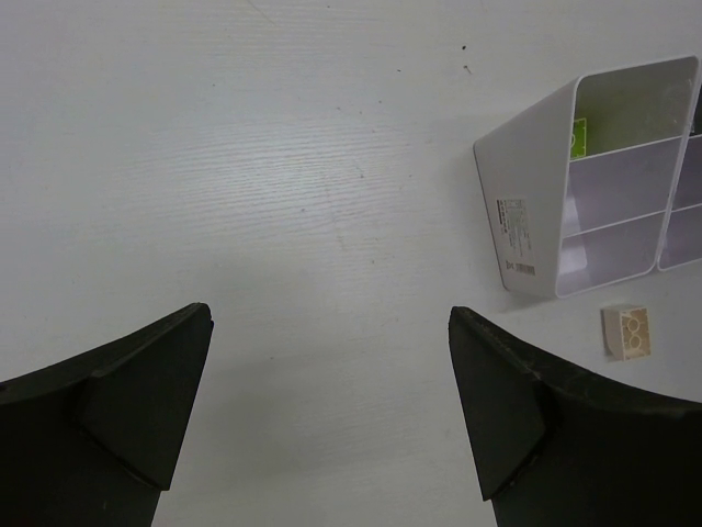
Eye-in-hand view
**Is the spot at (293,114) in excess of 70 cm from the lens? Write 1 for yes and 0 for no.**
0

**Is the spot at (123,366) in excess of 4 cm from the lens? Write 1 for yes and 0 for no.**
1

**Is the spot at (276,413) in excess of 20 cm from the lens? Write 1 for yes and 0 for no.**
1

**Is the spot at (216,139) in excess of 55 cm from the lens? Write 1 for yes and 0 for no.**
0

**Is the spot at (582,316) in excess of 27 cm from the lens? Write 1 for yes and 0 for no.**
1

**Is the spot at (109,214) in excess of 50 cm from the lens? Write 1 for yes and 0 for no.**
0

